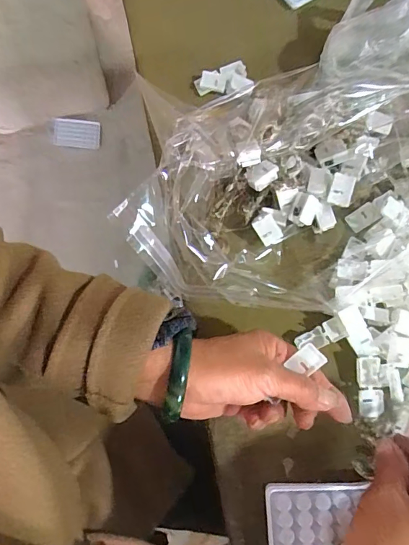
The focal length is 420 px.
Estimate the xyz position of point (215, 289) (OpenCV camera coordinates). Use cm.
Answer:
(0.8, 1.5, 34.0)

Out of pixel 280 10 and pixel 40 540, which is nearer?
pixel 40 540

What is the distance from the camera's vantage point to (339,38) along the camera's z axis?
422mm

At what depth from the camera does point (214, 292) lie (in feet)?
1.120

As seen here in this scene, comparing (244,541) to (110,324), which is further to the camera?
(244,541)

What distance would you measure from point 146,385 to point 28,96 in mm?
1043

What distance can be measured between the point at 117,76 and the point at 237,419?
3.347ft

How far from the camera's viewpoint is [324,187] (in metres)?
0.385

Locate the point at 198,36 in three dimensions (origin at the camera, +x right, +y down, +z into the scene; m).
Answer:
(-0.010, -0.290, 0.538)

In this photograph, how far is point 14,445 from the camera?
0.686ft

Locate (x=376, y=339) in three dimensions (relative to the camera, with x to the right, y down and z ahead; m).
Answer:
(0.150, 0.060, 0.371)

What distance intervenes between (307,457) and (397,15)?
0.392 meters

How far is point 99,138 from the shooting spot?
1.217 m

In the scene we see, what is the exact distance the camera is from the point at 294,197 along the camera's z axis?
0.381 metres

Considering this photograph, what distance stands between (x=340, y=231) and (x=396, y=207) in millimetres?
52

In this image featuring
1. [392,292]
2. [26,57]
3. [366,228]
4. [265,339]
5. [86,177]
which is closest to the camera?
[265,339]

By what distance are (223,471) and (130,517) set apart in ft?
0.462

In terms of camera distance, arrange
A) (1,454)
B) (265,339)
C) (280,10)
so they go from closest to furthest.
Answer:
(1,454)
(265,339)
(280,10)

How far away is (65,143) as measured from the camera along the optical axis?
1207 mm

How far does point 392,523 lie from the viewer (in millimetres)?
249

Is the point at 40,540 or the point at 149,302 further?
the point at 149,302

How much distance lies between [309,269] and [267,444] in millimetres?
160

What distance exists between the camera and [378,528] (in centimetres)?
25.1
